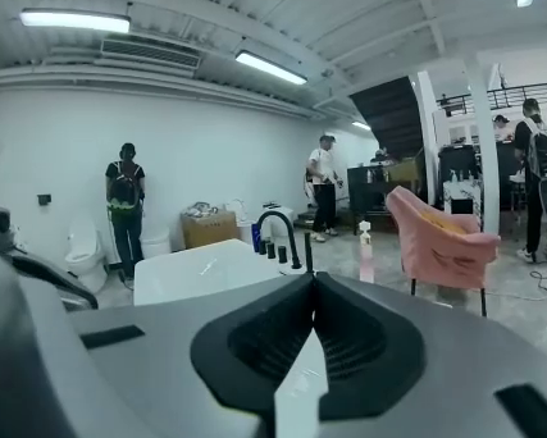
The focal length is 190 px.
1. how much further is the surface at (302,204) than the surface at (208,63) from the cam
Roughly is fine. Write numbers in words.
Two hundred twenty-two centimetres.
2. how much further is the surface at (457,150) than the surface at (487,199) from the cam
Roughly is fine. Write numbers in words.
Twenty-seven centimetres.
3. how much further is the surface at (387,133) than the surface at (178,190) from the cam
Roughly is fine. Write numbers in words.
Sixty-six centimetres.
